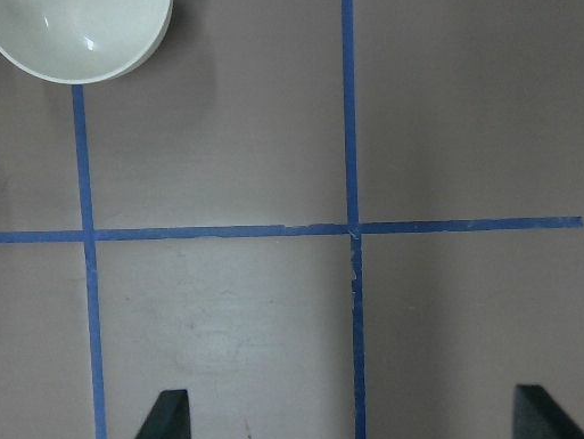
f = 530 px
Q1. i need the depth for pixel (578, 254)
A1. 474 millimetres.

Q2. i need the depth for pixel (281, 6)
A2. 458 millimetres.

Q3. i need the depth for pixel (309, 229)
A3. 477 millimetres.

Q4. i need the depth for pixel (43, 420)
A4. 501 millimetres.

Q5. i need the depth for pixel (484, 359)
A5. 486 millimetres.

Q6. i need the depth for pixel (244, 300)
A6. 485 millimetres.

